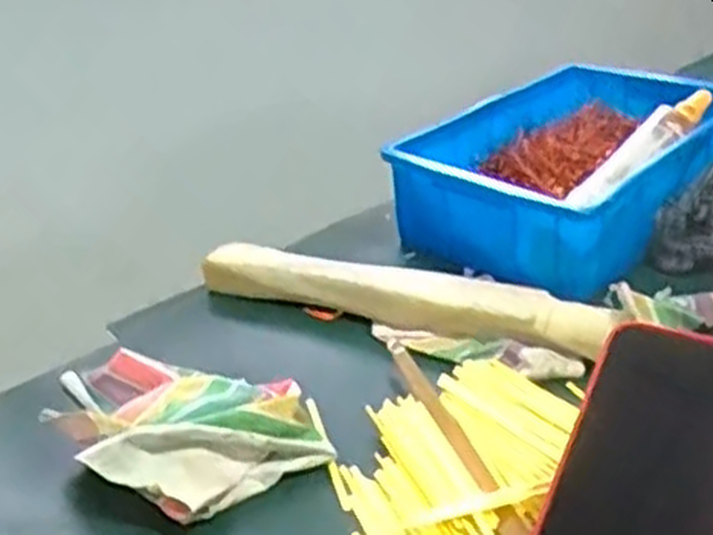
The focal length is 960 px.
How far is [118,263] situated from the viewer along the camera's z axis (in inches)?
57.40

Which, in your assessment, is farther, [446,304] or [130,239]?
[130,239]

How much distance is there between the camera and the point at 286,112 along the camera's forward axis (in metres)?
1.464

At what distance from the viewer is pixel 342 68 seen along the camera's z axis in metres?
1.474

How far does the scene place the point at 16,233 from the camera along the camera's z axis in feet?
4.511

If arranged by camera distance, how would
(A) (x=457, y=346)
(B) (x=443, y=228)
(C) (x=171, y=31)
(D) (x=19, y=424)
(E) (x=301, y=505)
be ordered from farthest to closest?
(C) (x=171, y=31) → (B) (x=443, y=228) → (A) (x=457, y=346) → (D) (x=19, y=424) → (E) (x=301, y=505)

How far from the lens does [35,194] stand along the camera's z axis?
135.0 cm

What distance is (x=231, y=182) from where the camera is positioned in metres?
1.479

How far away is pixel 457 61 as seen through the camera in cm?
155.8

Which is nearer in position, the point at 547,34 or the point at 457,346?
the point at 457,346

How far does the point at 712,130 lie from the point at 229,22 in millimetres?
785

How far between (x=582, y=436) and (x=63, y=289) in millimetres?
1136

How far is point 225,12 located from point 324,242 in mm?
595

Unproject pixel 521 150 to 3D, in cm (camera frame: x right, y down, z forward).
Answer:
(14.2, -10.0, 82.2)

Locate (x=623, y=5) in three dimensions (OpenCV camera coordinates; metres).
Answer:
(0.455, -0.446, 1.627)

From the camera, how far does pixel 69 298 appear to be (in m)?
1.451

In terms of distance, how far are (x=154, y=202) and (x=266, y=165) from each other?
0.588ft

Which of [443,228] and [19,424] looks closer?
[19,424]

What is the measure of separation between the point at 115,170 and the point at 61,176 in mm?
75

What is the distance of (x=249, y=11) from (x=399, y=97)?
29.1 centimetres

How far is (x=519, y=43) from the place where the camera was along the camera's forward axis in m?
1.585

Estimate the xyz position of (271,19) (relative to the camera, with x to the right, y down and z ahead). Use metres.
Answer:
(-0.123, -0.358, 1.386)

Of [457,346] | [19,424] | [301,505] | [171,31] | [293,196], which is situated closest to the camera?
[301,505]
